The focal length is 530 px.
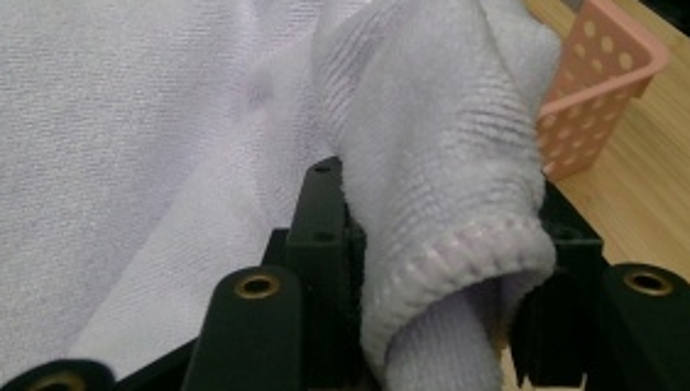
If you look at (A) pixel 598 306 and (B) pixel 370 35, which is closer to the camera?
(A) pixel 598 306

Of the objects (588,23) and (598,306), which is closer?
(598,306)

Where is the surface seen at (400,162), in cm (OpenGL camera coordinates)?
(0.8, 0.5, -7.7)

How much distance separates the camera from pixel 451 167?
69 millimetres

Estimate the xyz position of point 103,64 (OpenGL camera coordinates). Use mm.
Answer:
(-66, 36, -146)

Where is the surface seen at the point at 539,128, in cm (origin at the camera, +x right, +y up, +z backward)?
(9.3, 3.2, -24.7)

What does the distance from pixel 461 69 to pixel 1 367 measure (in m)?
0.12

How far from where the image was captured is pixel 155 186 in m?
0.15

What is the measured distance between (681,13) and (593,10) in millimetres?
1406

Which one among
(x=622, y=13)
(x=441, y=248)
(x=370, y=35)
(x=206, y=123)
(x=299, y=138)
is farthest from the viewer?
(x=622, y=13)

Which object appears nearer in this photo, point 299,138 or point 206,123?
point 299,138

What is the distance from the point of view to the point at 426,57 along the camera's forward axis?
0.08 m

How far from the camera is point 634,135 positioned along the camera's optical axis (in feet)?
1.07

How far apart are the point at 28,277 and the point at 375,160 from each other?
3.89 inches

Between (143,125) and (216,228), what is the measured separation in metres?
0.04

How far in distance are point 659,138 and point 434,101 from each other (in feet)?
1.03

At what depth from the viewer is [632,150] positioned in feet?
1.05

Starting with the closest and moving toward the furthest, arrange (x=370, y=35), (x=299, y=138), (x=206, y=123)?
(x=370, y=35) → (x=299, y=138) → (x=206, y=123)

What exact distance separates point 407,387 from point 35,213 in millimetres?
112

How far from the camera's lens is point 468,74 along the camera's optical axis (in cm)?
7.4

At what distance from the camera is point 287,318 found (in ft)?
0.21

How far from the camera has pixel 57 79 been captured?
0.467 feet

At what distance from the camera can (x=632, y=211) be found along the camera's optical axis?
0.29m
